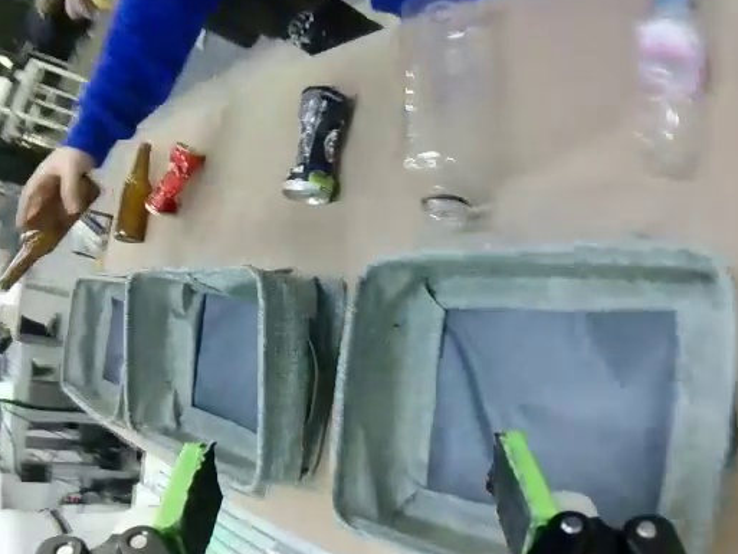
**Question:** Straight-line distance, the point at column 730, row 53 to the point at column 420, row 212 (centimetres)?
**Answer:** 32.5

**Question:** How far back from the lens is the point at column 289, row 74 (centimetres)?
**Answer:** 69.7

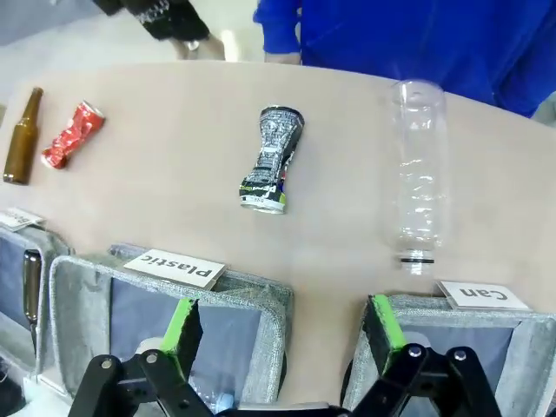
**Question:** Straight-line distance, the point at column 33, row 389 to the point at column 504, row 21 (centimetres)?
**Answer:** 117.8

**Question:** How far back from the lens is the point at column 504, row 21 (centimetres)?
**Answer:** 25.3

